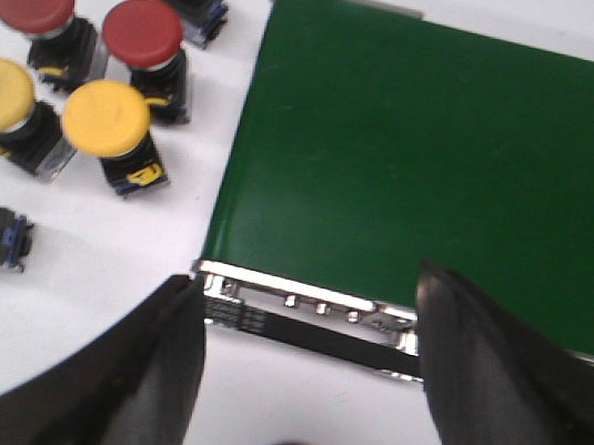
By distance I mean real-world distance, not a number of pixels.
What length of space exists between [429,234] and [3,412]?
0.204 metres

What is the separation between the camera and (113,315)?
29.9cm

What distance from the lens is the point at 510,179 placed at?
0.848 ft

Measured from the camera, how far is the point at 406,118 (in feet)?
0.862

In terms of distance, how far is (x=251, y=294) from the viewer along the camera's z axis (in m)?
0.246

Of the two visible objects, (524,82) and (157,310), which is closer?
(157,310)

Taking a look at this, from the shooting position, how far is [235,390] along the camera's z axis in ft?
0.965

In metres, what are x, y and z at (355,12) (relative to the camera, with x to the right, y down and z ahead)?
(0.030, -0.109, 0.275)

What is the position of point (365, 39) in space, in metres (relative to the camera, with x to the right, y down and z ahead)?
(0.035, -0.094, 0.272)

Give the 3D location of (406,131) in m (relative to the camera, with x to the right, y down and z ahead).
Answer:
(0.053, -0.044, 0.261)

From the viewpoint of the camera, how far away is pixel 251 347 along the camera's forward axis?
0.984 ft

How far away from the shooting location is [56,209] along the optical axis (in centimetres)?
31.1

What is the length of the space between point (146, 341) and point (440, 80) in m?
0.223

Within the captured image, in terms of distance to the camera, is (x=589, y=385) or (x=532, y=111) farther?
(x=532, y=111)

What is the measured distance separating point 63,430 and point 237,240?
0.177 m

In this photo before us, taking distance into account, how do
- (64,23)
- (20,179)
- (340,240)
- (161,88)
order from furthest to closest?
(20,179)
(161,88)
(64,23)
(340,240)

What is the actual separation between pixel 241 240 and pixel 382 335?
0.290 feet

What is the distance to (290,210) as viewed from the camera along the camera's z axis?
24.7 cm

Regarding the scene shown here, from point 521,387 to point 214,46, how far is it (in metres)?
0.311

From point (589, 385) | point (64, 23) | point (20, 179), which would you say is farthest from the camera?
point (20, 179)

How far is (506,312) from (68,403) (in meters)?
0.072

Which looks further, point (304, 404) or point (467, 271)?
point (304, 404)

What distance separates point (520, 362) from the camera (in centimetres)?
8.1
